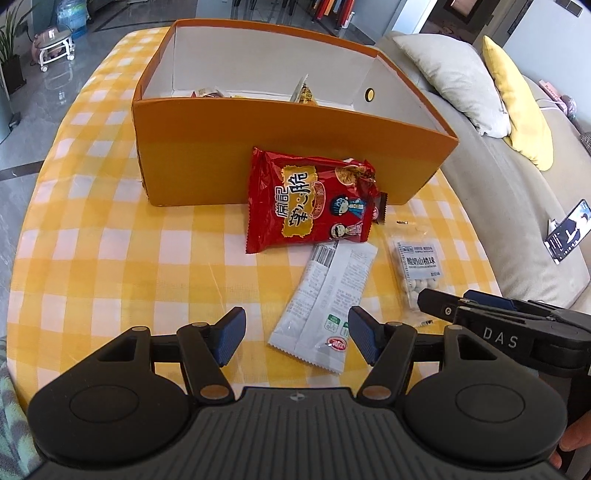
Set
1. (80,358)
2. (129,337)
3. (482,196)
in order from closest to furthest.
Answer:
1. (129,337)
2. (80,358)
3. (482,196)

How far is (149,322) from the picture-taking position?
0.184m

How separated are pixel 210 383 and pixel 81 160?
0.302 m

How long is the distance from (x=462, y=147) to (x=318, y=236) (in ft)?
1.713

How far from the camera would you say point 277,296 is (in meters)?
0.227

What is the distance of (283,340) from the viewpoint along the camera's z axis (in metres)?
0.202

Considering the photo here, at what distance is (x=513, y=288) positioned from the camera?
409 mm

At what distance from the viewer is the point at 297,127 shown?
19.0 cm

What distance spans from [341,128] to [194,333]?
17.9cm

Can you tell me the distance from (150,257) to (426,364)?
0.268m

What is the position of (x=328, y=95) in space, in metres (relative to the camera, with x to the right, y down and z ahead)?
(0.051, -0.241, 0.390)

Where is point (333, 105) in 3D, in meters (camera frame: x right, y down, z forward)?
(0.058, -0.227, 0.400)

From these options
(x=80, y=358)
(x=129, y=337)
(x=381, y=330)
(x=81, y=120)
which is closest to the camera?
(x=129, y=337)

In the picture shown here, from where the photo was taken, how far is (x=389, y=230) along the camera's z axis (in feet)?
0.967

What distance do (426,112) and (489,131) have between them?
1.675 ft

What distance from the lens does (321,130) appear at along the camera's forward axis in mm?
197

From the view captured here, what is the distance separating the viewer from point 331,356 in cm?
20.6

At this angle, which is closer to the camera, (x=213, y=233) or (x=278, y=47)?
(x=213, y=233)

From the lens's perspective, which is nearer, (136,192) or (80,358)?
(80,358)

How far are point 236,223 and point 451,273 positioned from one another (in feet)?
0.825

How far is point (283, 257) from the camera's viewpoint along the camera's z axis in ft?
0.806

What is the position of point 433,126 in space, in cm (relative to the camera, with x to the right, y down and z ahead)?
(15.5, -13.7, 26.5)

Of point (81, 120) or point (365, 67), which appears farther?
point (365, 67)
